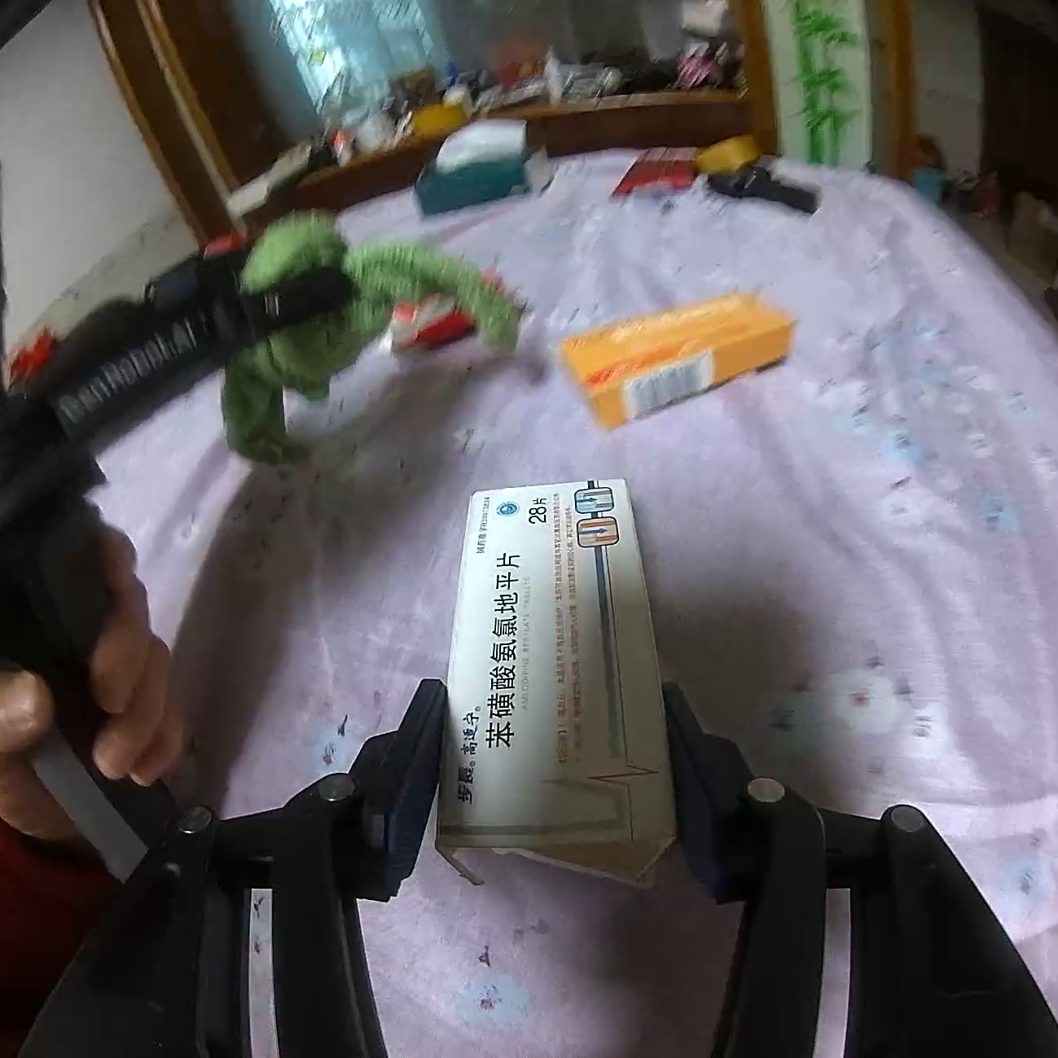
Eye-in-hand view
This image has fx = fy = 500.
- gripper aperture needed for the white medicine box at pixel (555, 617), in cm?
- 5.2 centimeters.
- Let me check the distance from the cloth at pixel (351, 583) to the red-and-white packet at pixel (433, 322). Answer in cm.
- 16.5 centimeters.
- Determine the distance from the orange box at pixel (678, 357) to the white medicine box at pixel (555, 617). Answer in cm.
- 13.1 centimeters.
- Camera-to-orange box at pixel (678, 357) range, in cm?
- 19.3 centimeters.
